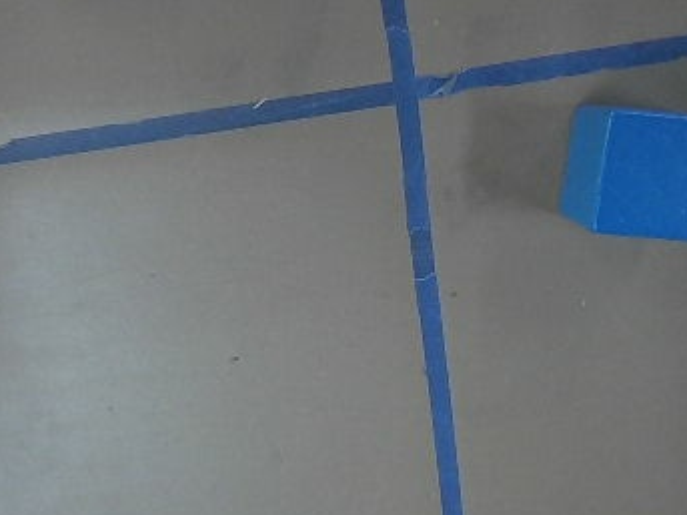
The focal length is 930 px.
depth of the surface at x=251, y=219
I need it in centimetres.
Around 42.2 centimetres.
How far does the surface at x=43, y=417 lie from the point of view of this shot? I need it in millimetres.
Depth: 435 millimetres.
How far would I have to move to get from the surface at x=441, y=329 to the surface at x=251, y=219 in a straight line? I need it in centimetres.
~10.2 centimetres
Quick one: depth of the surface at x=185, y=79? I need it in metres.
I'd say 0.409 metres.
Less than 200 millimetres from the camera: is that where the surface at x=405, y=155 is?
no
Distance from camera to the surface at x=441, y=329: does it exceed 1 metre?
no
